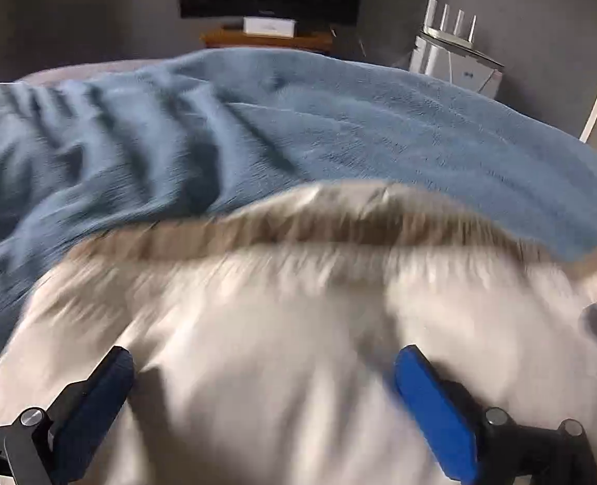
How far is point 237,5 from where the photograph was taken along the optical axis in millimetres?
1025

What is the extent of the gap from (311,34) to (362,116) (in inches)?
37.67

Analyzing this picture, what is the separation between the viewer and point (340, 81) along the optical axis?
15.06 inches

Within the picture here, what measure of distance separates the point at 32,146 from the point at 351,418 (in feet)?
1.24

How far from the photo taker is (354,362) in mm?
110

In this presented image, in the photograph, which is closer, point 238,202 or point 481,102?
point 238,202

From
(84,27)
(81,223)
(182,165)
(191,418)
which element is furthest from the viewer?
(84,27)

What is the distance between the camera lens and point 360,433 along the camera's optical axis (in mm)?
94

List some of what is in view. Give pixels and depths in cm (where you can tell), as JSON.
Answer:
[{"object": "large white garment", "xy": [265, 389], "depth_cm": 10.0}, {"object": "tan band", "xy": [318, 225]}, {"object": "blue blanket", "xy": [161, 139], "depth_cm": 28.5}, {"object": "white router", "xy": [453, 50], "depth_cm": 106.1}]

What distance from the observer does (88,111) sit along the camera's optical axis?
31.4 cm

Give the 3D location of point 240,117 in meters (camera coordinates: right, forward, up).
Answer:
(-0.059, 0.325, 0.135)

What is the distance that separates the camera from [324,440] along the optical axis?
91mm

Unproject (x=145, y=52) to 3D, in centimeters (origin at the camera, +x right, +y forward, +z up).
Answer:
(-70.7, 122.7, 93.3)

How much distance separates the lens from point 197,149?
28.4 cm

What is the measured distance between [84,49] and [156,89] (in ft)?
4.75

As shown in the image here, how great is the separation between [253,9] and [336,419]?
1387 millimetres

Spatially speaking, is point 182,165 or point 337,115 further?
point 337,115

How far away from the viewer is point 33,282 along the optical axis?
6.94 inches
